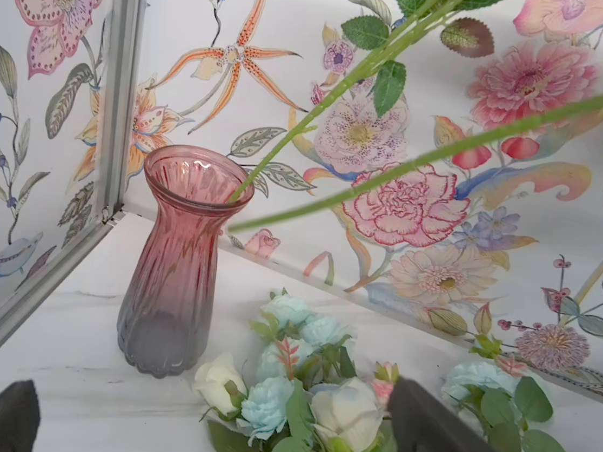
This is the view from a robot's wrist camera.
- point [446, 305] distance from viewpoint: 64.2 cm.
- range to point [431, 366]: 55.9 cm.
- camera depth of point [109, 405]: 33.0 cm.
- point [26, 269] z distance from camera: 43.1 cm.
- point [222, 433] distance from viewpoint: 34.6 cm.
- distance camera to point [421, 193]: 55.9 cm.
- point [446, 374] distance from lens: 55.7 cm.
